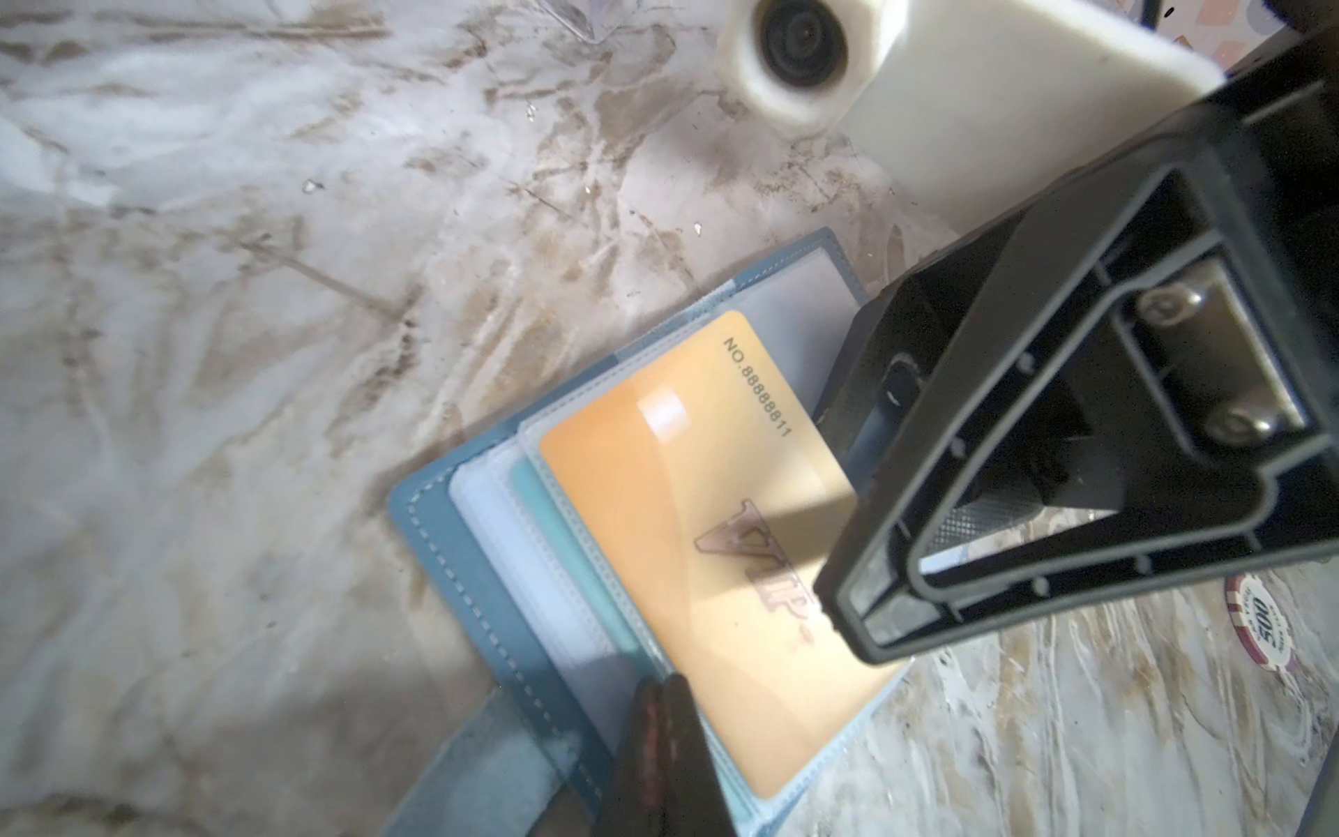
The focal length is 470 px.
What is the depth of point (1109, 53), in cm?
8.2
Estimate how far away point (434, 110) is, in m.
0.128
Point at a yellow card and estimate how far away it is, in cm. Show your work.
Position in the image: (699, 475)
Edge pixels: (635, 373), (852, 718)
Size in pixels = √((852 − 635)² + (718 − 373)²) = 408 px
Actual size ≈ 8.5 cm
Distance from the camera = focal length × actual size ÷ size in pixels = 470 × 8.5 ÷ 408 = 9.8 cm
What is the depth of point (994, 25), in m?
0.085
